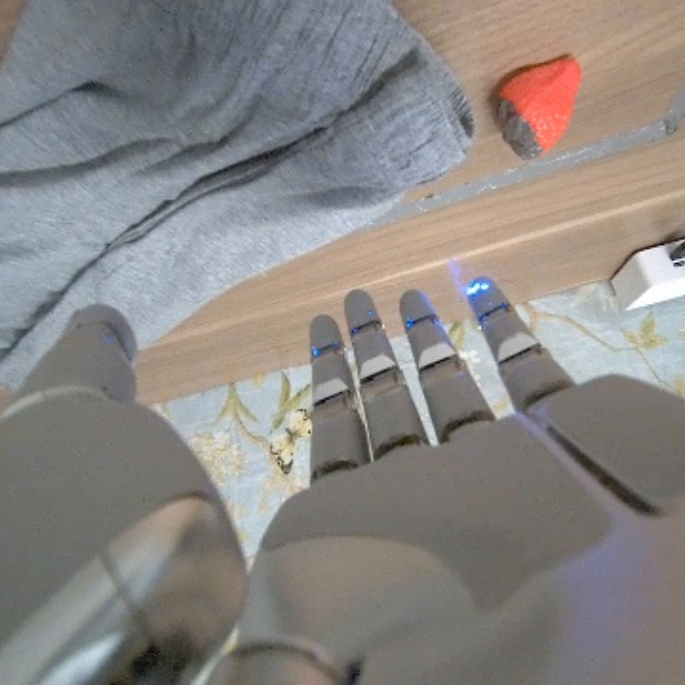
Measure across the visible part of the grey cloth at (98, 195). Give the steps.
Physical size ≈ 19.3 cm
Edge pixels: (13, 38), (171, 327)
Apparent size = √((171 - 13)² + (327 - 38)²) = 329 px
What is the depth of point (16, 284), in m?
0.304
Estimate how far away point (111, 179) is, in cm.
22.7
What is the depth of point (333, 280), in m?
0.412
